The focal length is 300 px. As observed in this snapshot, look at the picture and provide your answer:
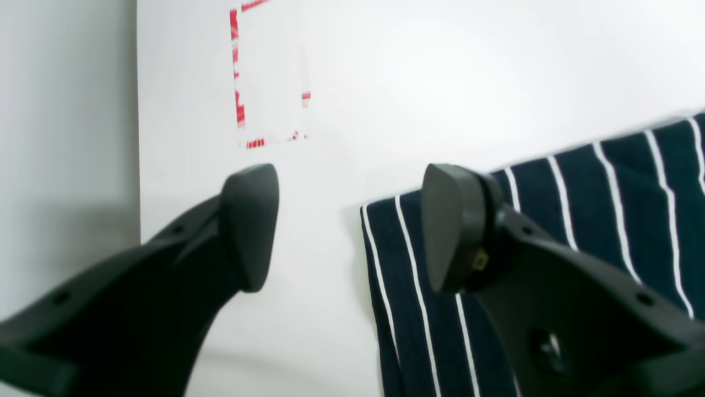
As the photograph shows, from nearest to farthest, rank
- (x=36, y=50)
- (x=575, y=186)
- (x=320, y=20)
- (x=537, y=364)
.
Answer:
(x=537, y=364) → (x=575, y=186) → (x=320, y=20) → (x=36, y=50)

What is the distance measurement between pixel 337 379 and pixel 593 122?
261mm

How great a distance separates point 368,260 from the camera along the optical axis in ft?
0.779

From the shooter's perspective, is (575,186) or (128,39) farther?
(128,39)

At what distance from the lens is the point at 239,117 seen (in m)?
0.301

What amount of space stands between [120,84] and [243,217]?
51.2 centimetres

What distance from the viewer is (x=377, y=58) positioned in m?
0.250

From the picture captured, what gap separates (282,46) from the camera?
289 millimetres

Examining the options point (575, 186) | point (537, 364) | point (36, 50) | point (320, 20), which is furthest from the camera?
point (36, 50)

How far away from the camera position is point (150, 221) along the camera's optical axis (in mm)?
337

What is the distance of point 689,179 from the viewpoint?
0.169 metres

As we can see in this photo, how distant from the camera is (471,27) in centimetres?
22.3

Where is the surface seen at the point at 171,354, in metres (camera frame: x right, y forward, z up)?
(-0.043, 0.068, -0.035)

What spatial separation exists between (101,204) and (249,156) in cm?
33.2

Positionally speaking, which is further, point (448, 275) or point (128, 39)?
point (128, 39)

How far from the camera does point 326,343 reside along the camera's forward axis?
9.70 inches

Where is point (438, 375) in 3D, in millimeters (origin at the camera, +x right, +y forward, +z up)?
(57, 210, -123)

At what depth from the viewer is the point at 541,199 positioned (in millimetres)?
197

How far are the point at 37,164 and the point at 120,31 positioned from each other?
22.1 centimetres

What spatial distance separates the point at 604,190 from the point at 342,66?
215 millimetres

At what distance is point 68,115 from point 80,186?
100 mm

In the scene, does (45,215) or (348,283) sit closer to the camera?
(348,283)

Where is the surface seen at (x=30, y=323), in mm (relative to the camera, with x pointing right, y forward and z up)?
(-54, 48, -20)
